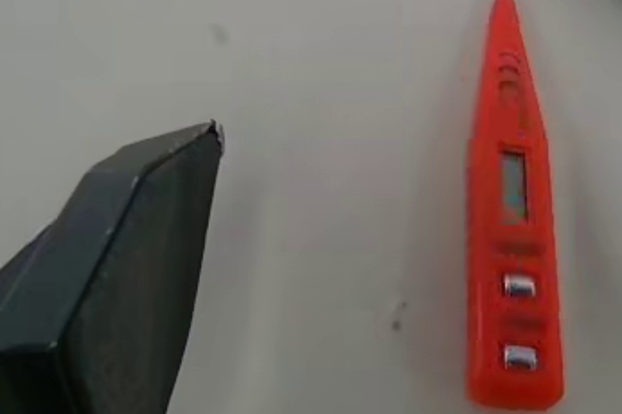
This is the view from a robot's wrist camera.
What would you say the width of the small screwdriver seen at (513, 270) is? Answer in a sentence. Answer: For the small screwdriver seen at (513, 270), the width is 1.6 cm.
